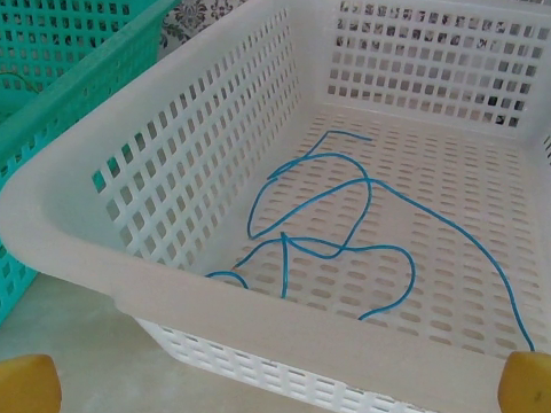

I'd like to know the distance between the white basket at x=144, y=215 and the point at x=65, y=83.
Approximately 2.7 inches.
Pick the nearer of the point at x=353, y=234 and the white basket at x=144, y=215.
The white basket at x=144, y=215.
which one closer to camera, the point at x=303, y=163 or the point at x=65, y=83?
The point at x=65, y=83.
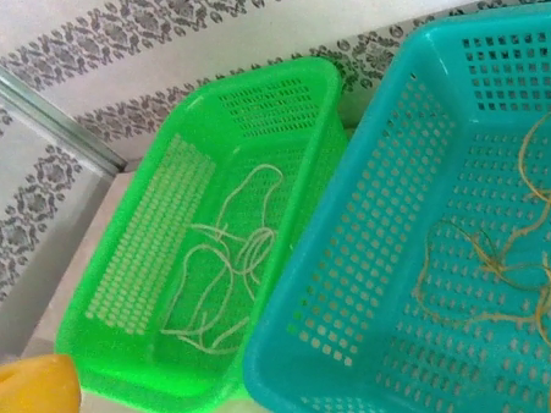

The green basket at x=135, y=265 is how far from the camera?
Approximately 22.4 inches.
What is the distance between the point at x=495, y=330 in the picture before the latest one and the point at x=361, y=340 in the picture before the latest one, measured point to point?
Approximately 5.7 inches.
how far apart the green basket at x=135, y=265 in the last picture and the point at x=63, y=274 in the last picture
Approximately 13.3 inches.
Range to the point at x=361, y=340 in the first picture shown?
Approximately 4.6 inches.
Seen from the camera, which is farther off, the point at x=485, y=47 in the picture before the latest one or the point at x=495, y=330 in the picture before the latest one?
The point at x=485, y=47 in the picture before the latest one.
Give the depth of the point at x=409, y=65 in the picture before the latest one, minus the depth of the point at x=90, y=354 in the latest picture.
-5.2 inches.
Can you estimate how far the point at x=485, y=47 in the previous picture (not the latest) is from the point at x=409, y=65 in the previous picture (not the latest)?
Approximately 2.3 inches.
